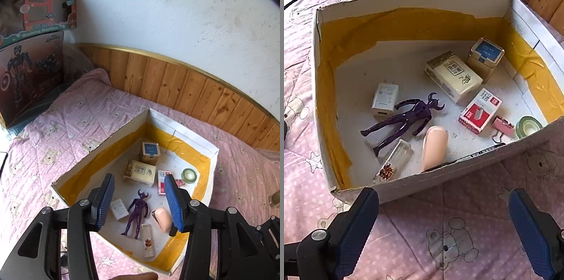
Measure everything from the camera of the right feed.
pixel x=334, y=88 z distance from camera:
11.7 inches
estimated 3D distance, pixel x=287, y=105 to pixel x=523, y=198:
12.8 inches
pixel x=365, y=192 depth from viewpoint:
4.2 inches
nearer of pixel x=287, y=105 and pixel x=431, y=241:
pixel x=431, y=241
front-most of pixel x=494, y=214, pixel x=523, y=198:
pixel x=523, y=198
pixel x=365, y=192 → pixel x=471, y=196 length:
7.4 inches
